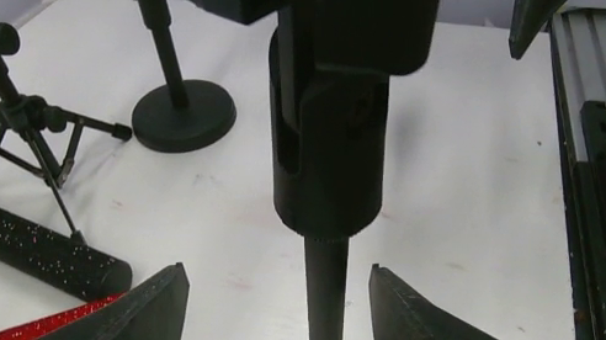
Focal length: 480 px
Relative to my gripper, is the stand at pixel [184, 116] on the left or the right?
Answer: left
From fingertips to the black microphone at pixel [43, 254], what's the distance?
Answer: 28.3cm
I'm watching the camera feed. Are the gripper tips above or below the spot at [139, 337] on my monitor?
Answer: above
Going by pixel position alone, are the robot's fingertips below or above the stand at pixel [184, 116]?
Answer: below
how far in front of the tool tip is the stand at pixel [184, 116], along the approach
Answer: 31.8cm
